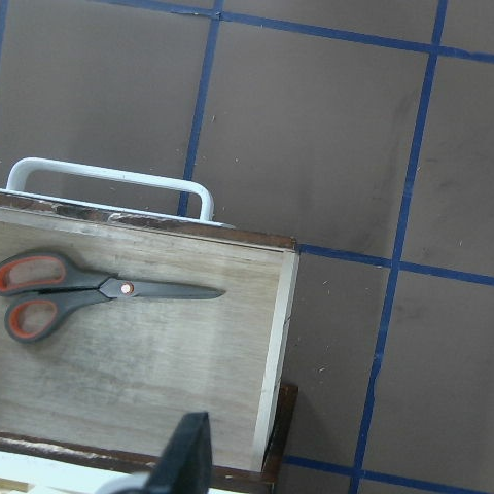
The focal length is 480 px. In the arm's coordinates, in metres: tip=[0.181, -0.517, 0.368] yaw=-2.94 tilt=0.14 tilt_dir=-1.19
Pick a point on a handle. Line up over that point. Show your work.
Handle: at (28, 165)
Spot straight below the gripper: (340, 312)
Error right in the image ~ -0.252 m
Error up in the image ~ 0.139 m
Image right, in the arm's axes = (cos(yaw), sin(yaw)) = (cos(-2.94), sin(-2.94)) = (-0.980, -0.200)
Image up, in the arm's axes = (-sin(yaw), cos(yaw)) = (0.200, -0.980)
Move = error right * image right + error up * image up = -0.252 * (-0.980, -0.200) + 0.139 * (0.200, -0.980) = (0.275, -0.086) m
New position = tip + move = (0.181, -0.517) + (0.275, -0.086) = (0.456, -0.603) m
Length of the move = sqrt(0.275**2 + (-0.086)**2) = 0.288 m
Already lined up (within 0.02 m)? 0.288 >= 0.02, so no
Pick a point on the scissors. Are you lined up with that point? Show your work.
Scissors: at (53, 287)
Spot straight below the gripper: (340, 312)
Error right in the image ~ -0.244 m
Error up in the image ~ 0.038 m
Image right, in the arm's axes = (cos(yaw), sin(yaw)) = (cos(-2.94), sin(-2.94)) = (-0.980, -0.200)
Image up, in the arm's axes = (-sin(yaw), cos(yaw)) = (0.200, -0.980)
Move = error right * image right + error up * image up = -0.244 * (-0.980, -0.200) + 0.038 * (0.200, -0.980) = (0.247, 0.012) m
New position = tip + move = (0.181, -0.517) + (0.247, 0.012) = (0.428, -0.505) m
Length of the move = sqrt(0.247**2 + 0.012**2) = 0.247 m
Lined up (within 0.02 m)? 0.247 >= 0.02, so no
